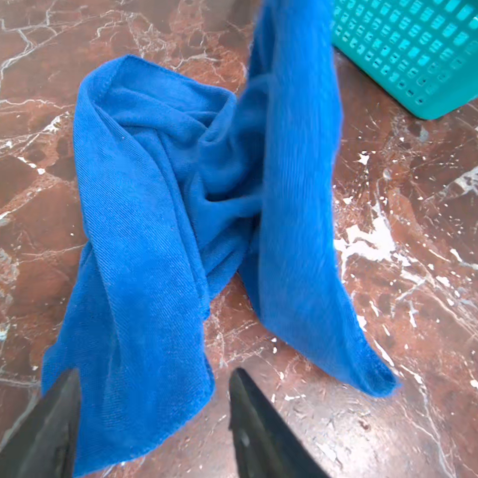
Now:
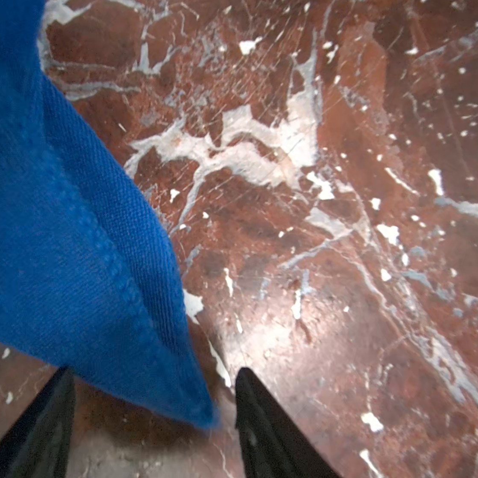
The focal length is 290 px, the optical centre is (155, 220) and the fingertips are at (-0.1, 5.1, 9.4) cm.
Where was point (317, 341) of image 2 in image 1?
[429, 338]
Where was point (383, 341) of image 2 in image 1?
[464, 338]
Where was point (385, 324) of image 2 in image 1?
[461, 328]
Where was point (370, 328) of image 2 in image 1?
[454, 330]
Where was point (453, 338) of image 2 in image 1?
out of view
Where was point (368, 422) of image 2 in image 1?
[475, 385]
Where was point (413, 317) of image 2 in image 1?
[474, 324]
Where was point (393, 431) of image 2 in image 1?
out of view
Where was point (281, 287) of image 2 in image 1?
[401, 310]
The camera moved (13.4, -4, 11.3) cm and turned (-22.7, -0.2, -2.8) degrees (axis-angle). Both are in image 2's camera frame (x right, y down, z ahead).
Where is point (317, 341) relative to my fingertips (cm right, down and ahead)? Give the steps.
In image 1: (429, 338)
Lens distortion: small
With the camera's turn undone = (429, 338) rotated by (22.7, 0.2, 2.8) degrees = (406, 229)
Disparity in y = 229 - 341 = -112 px
Pixels from centre = 229 - 220 = 9 px
Depth = (focal length × move down - pixels from centre × move ahead) / disparity = (290 × (-4) - 9 × 11.3) / (-112) = (-1160 - 101.7) / (-112) = -1261.7 / (-112) = 11.3 cm
Right of the camera ≈ 6.4 cm
Down from the camera ≈ 4.4 cm
From the fingertips = (right, down, depth) - fingertips = (6.4, 4.4, 11.3) - (-0.1, 5.1, 9.4) = (6.5, -0.7, 1.9) cm
Is that point where the fingertips would close? no
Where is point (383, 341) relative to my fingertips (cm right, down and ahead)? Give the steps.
In image 1: (464, 338)
Lens distortion: small
With the camera's turn undone = (464, 338) rotated by (22.7, 0.2, 2.8) degrees = (438, 231)
Disparity in y = 231 - 341 = -110 px
Pixels from centre = 231 - 220 = 11 px
Depth = (focal length × move down - pixels from centre × move ahead) / disparity = (290 × (-4) - 11 × 11.3) / (-110) = (-1160 - 124.3) / (-110) = -1284.3 / (-110) = 11.7 cm
Right of the camera ≈ 9.2 cm
Down from the camera ≈ 4.5 cm
From the fingertips = (right, down, depth) - fingertips = (9.2, 4.5, 11.7) - (-0.1, 5.1, 9.4) = (9.3, -0.6, 2.3) cm
Is that point where the fingertips would close? no
